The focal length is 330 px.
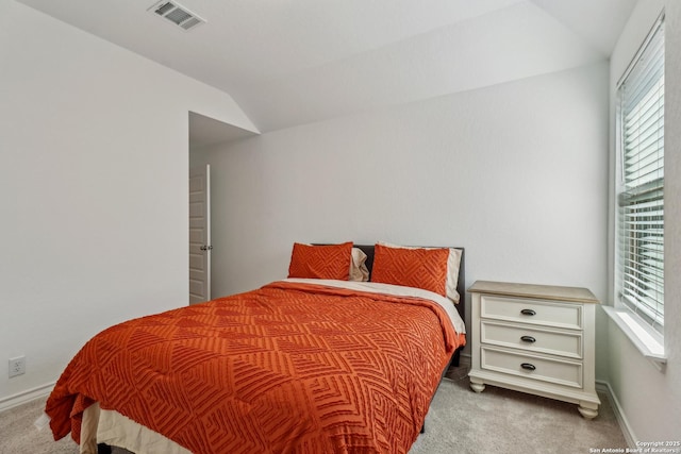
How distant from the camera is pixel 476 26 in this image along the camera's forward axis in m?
2.28

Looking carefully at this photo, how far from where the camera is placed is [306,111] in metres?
3.48

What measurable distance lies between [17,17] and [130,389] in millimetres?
2528

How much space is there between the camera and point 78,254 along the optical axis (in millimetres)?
2461

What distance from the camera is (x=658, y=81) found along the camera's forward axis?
5.17 ft

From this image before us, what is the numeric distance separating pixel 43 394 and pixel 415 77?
3.62m

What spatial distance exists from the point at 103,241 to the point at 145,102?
1234 millimetres

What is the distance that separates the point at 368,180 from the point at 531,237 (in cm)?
149

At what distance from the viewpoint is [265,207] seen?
155 inches

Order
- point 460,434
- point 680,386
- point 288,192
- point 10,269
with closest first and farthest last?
point 680,386 < point 460,434 < point 10,269 < point 288,192

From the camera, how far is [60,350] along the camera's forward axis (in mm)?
2379

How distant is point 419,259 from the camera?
2562 millimetres

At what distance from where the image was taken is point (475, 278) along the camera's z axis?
2.71m

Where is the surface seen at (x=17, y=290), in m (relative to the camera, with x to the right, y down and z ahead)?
(-2.12, 0.42, 2.18)

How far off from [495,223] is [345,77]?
5.92 feet

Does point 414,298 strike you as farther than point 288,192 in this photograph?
No

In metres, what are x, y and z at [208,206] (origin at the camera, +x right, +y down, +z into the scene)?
(-1.54, -0.24, 3.87)

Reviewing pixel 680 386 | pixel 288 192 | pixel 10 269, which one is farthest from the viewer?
pixel 288 192

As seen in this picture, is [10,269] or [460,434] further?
[10,269]

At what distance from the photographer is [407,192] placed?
3.05 meters

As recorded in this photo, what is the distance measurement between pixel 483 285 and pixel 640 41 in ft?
5.34

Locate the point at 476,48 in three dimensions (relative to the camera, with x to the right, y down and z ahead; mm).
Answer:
(990, -1305, 2428)

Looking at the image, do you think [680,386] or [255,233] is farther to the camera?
[255,233]
